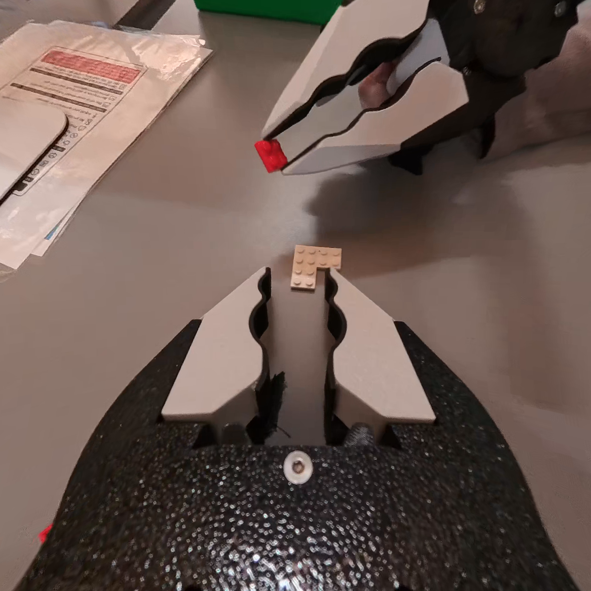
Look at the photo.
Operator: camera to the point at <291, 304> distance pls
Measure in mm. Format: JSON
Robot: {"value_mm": 161}
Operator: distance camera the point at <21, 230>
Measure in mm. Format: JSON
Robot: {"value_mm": 184}
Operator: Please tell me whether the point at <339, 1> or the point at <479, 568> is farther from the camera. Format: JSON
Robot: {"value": "point at <339, 1>"}
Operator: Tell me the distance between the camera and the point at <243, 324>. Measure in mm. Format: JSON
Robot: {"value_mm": 92}
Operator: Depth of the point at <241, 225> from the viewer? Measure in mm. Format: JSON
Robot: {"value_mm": 184}
